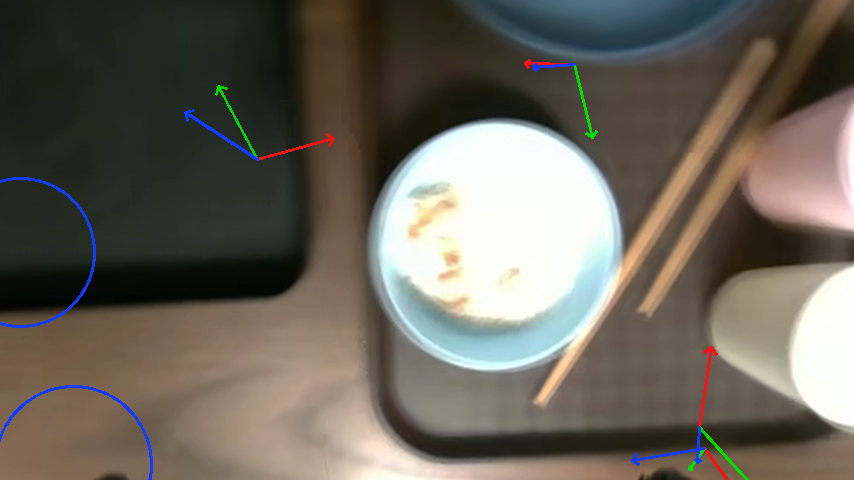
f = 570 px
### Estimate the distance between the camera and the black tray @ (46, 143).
~305 mm

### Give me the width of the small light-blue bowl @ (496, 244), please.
~124 mm

